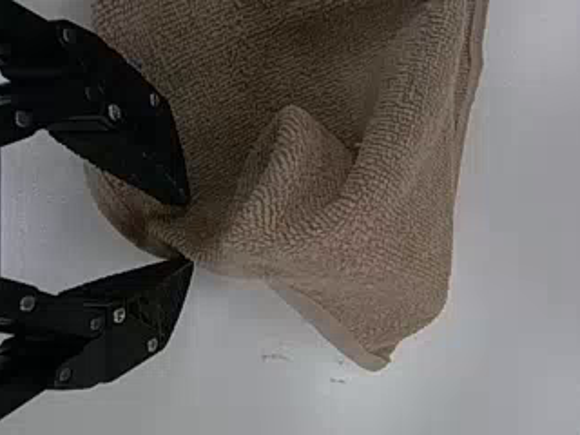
From the viewpoint of this photo, the point at (390, 368) is 0.257 meters away.
The distance between the lens and the point at (247, 60) is 0.179 meters.
The point at (519, 116) has a depth from the camera of 0.227 meters.
